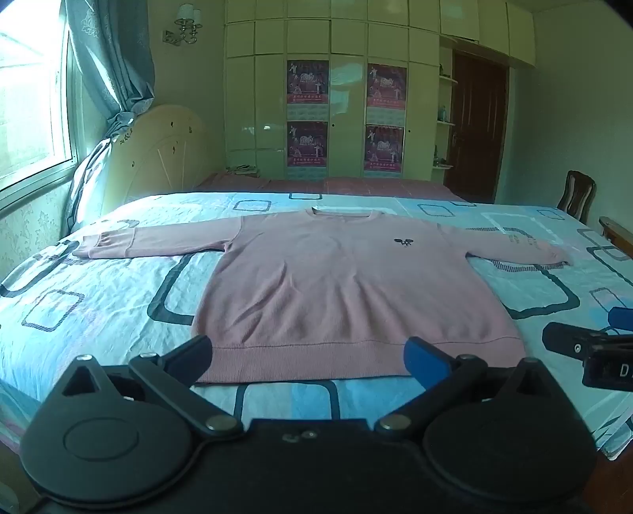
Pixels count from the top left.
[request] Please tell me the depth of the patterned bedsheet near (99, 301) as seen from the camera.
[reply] Around 40.4cm
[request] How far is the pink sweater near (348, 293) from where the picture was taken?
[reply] Around 43.9cm
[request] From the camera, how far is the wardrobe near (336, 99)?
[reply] Around 247.7cm
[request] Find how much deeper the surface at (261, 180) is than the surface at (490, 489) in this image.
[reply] Around 226.2cm
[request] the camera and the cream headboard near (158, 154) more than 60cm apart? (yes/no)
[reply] Yes
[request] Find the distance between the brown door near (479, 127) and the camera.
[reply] Around 293.6cm
